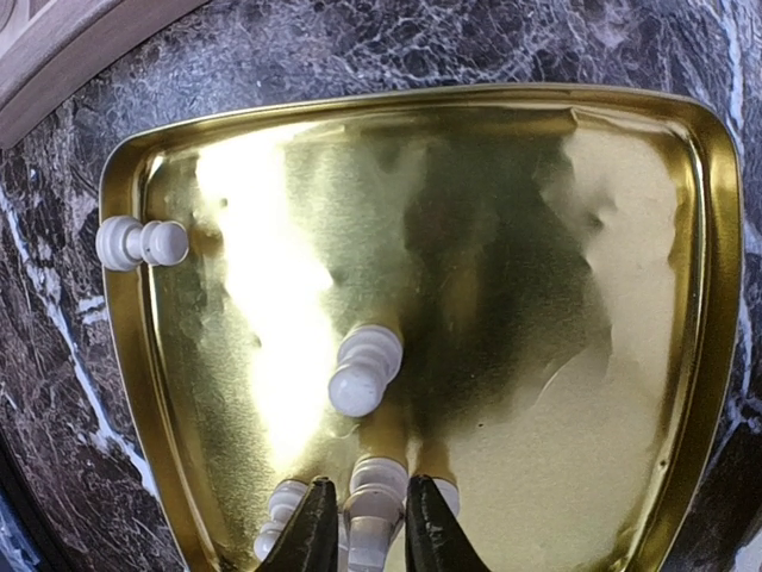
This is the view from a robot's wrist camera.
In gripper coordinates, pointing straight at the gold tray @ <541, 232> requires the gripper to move up.
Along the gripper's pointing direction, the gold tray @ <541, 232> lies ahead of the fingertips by 29 mm.
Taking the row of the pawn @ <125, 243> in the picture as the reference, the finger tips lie below it.
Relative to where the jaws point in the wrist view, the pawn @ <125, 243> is 55 mm up.
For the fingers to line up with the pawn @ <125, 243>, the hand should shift 68 mm left.
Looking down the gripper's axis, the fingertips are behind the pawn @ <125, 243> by 32 mm.
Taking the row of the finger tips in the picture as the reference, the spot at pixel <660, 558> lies below it.
